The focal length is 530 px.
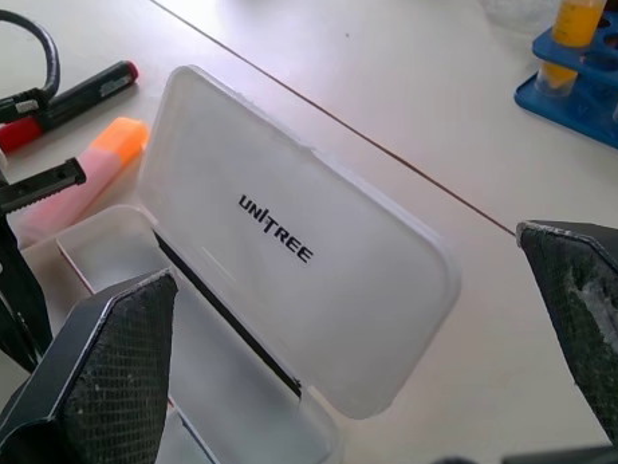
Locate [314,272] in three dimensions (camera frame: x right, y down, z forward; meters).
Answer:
(0.002, 0.019, 0.242)

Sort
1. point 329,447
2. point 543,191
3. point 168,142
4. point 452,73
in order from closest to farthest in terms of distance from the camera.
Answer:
point 329,447 → point 168,142 → point 543,191 → point 452,73

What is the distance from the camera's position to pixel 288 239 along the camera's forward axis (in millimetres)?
251

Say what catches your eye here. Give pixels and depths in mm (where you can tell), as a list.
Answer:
- orange-capped highlighter (94, 164)
- red marker (63, 105): 388 mm

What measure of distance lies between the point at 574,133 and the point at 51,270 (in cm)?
38.7

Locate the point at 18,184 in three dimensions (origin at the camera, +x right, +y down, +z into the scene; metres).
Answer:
(-0.128, -0.021, 0.231)

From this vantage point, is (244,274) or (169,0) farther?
(169,0)

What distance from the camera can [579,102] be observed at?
40.3 cm

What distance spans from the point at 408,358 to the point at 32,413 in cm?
17.2

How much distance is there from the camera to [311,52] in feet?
1.561

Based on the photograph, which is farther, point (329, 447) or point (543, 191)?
point (543, 191)

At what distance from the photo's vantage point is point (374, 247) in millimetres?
225

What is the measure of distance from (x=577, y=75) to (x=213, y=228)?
0.302 metres

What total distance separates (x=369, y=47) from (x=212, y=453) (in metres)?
0.385

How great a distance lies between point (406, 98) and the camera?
438 millimetres

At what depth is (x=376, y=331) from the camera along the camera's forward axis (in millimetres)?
223

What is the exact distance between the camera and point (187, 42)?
0.474 m

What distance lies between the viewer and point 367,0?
554 mm
